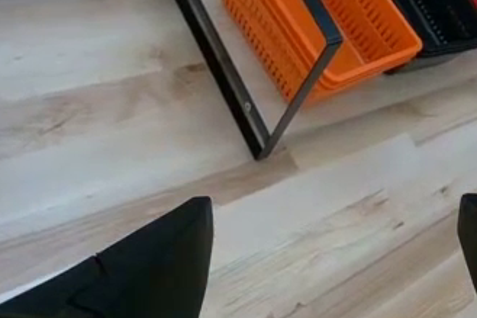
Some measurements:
How much does the wrist need to advance for the fingertips to be even with the orange basket at [264, 5]? No need to be exact. Spell it out. Twenty-seven centimetres
For alignment with the orange basket at [264, 5], would you move the gripper left or right? Left
